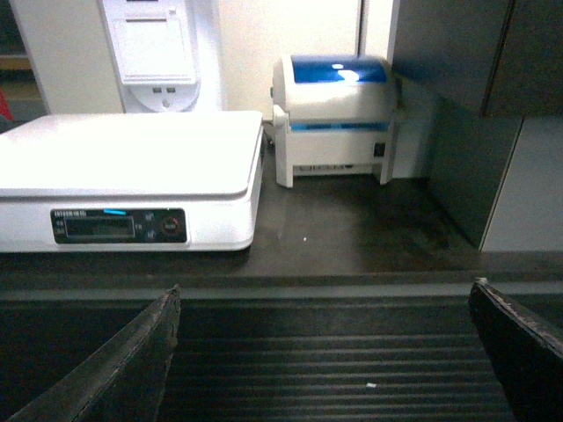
The fingertips would draw even with the white-and-blue printer near (334, 114) after a forward move of 16 in.
With the gripper as reference, the white-and-blue printer near (334, 114) sits to the right.
